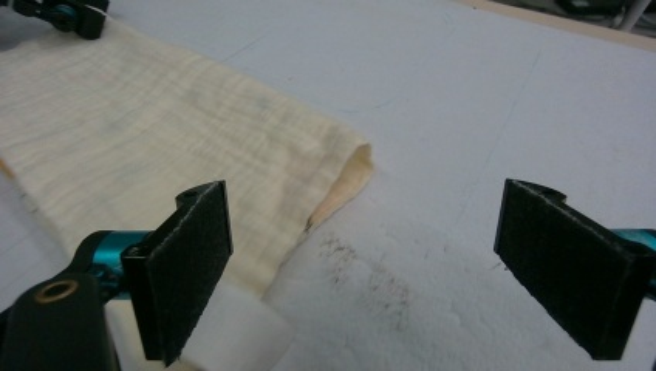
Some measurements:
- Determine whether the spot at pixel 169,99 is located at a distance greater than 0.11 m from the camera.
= yes
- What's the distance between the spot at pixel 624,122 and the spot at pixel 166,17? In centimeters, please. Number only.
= 37.9
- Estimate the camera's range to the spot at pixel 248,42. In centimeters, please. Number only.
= 28.5
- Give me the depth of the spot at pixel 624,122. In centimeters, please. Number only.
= 21.5
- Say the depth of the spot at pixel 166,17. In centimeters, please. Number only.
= 31.7
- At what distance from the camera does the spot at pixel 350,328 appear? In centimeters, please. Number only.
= 13.8
